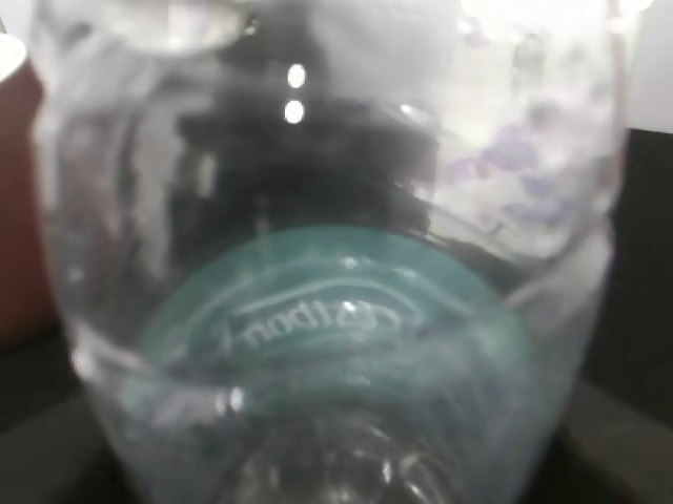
- depth reading for the surface at (649, 319): 8 inches.
- distance from camera to the surface at (645, 288): 9 inches.
- the surface at (652, 344) distance from lens: 8 inches.
- depth at the surface at (649, 287): 9 inches.
